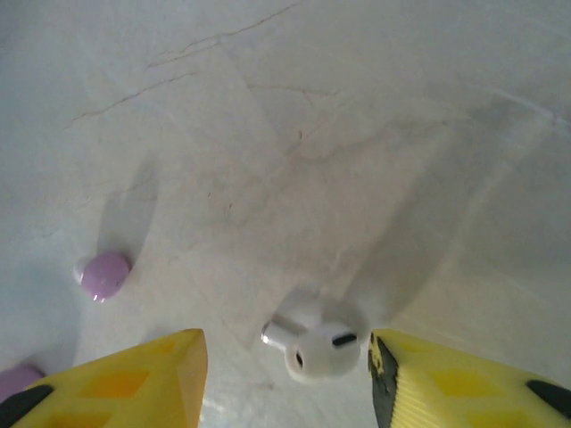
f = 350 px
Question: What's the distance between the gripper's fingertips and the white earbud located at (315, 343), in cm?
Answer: 0.9

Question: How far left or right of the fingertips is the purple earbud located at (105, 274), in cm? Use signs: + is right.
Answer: -7.0

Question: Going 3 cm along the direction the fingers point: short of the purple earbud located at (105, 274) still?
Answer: yes

